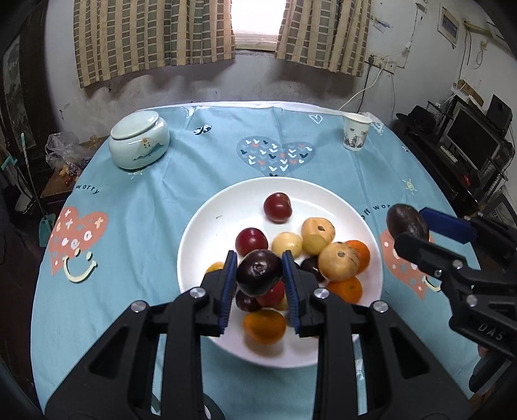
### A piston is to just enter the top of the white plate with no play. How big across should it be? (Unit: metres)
0.24 m.

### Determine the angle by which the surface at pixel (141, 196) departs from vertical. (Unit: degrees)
90°.

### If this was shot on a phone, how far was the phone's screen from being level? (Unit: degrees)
38°.

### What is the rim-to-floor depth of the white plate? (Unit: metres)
0.03 m.

